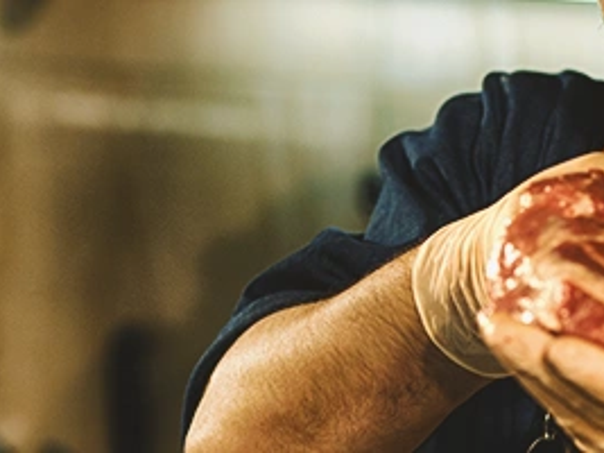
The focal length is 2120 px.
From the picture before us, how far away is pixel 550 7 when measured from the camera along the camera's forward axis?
72.1 inches

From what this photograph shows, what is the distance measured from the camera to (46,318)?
6.75 feet

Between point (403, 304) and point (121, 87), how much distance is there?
0.93 m

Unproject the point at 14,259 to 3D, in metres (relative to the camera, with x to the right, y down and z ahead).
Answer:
(-0.28, 0.03, 2.05)

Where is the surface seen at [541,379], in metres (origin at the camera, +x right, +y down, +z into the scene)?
(0.10, 0.06, 0.86)

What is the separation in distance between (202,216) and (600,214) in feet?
3.61

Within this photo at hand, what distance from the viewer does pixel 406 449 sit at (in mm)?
1172

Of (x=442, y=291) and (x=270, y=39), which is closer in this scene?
(x=442, y=291)

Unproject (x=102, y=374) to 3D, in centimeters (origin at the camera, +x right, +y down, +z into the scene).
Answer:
(-19, 14, 205)

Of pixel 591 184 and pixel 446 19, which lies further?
pixel 446 19

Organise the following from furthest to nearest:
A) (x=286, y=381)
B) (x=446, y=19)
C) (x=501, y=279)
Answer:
1. (x=446, y=19)
2. (x=286, y=381)
3. (x=501, y=279)

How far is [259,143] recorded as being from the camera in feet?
6.39

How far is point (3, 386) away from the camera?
6.84ft

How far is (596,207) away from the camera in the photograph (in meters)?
0.90

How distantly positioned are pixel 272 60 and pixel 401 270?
0.86 meters

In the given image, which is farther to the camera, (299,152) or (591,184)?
(299,152)

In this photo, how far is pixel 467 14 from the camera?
73.2 inches

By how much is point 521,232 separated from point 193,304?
44.1 inches

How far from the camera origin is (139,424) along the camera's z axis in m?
2.02

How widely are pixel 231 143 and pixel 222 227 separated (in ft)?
0.26

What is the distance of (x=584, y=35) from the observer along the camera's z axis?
1.82m

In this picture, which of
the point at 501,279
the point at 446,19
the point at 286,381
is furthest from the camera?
the point at 446,19

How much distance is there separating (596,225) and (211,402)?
1.31 feet
